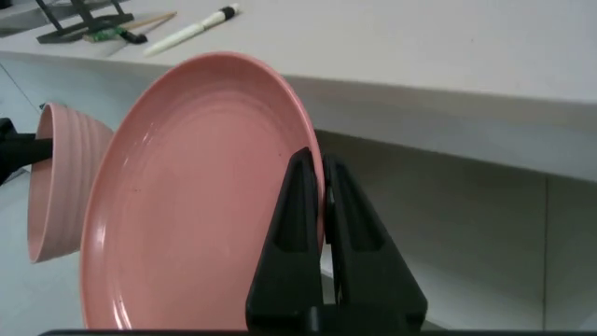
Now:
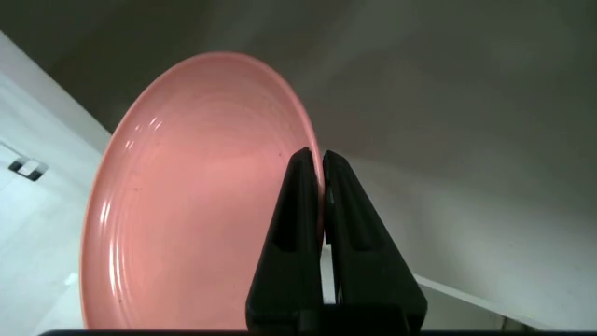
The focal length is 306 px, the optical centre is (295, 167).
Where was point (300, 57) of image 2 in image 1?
[369, 187]
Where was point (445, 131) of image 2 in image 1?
[450, 240]
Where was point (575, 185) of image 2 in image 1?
[512, 275]
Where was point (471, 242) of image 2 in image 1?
[462, 297]
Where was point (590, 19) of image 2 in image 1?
[525, 189]
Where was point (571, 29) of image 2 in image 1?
[516, 193]
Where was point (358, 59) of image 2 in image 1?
[402, 193]
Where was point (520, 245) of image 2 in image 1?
[485, 301]
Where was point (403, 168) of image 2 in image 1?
[428, 258]
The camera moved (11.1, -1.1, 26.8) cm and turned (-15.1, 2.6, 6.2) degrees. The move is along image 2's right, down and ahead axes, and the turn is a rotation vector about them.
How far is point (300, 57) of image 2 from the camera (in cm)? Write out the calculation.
Same point in image 1: (369, 187)
Lens distortion: small
Corrected for the turn = (369, 187) rotated by (15.1, -2.6, -6.2) degrees = (353, 98)
Shift in x = 353 - 300 = 53 px
Pixels from centre = 353 - 295 = 58 px
Depth = (focal length * move right - pixels from centre * move ahead) / shift = (306 * 11.1 - 58 * 26.8) / 53 = (3396.6 - 1554.4) / 53 = 1842.2 / 53 = 34.8 cm
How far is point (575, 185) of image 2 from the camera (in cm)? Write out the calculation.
Same point in image 1: (512, 275)
Lens distortion: small
Corrected for the turn = (512, 275) rotated by (15.1, -2.6, -6.2) degrees = (488, 167)
Shift in x = 488 - 575 = -87 px
Pixels from centre = 488 - 295 = 193 px
Depth = (focal length * move right - pixels from centre * move ahead) / shift = (306 * 11.1 - 193 * 26.8) / (-87) = (3396.6 - 5172.4) / (-87) = -1775.8 / (-87) = 20.4 cm
